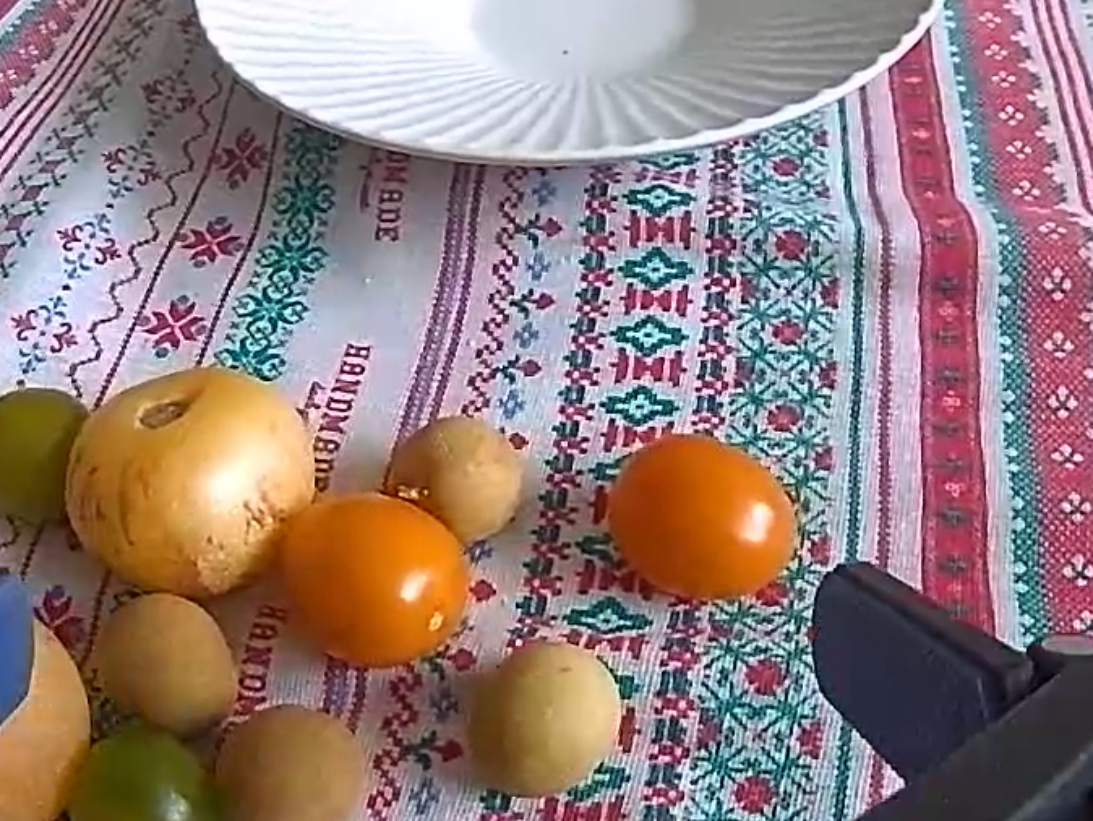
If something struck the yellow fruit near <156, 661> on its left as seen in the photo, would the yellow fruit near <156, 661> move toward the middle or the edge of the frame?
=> The middle.
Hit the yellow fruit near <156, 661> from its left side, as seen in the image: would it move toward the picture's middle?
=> Yes.
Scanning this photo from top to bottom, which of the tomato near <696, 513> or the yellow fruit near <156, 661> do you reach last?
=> The yellow fruit.
